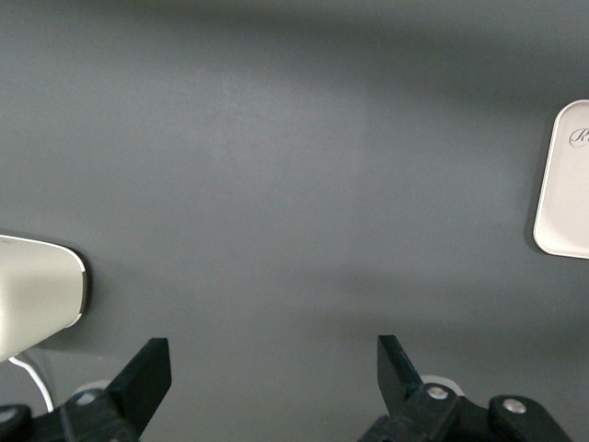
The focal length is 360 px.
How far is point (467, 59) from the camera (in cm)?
50.7
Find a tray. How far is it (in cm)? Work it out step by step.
Pixel: (563, 184)
Edge pixels: (560, 110), (560, 255)
Apparent size = 255 - 110 = 145 px
True size ~ 21.0 cm
Depth = focal length * true size / apparent size = 360 * 21.0 / 145 = 52.1 cm
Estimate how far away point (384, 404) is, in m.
0.572
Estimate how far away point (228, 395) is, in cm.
58.5
